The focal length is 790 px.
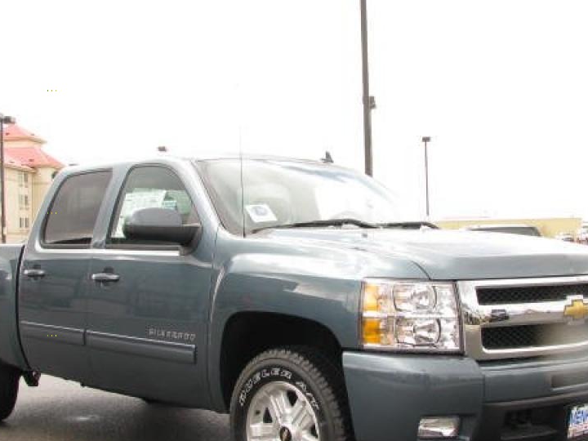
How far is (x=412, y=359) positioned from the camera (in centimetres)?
338

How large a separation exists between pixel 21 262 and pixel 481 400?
362cm

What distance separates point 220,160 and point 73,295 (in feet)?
4.24

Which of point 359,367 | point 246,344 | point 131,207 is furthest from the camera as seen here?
point 131,207

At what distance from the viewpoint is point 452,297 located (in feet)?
11.3

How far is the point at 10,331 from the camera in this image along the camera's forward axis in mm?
5683

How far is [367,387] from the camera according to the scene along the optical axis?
3.41 metres

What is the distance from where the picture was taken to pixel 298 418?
3.80m

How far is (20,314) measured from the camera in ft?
18.3

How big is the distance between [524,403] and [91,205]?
3.20 meters

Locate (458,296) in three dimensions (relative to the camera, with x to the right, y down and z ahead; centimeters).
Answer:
(72, 33, 345)

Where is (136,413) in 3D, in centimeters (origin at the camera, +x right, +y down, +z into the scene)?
(-128, 157, 642)

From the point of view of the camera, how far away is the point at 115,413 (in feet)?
21.2

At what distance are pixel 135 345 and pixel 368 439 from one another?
1.72 meters

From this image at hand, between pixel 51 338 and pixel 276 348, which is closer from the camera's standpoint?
pixel 276 348

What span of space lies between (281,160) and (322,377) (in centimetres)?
196

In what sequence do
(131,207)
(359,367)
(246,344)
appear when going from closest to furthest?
1. (359,367)
2. (246,344)
3. (131,207)

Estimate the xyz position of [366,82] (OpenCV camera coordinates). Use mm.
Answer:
(1206, -2293, 13276)

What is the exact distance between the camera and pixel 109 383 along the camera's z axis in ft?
16.1

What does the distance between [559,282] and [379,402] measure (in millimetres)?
1068

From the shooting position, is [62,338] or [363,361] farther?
[62,338]

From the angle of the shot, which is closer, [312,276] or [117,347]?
[312,276]

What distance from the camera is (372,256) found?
3591 millimetres
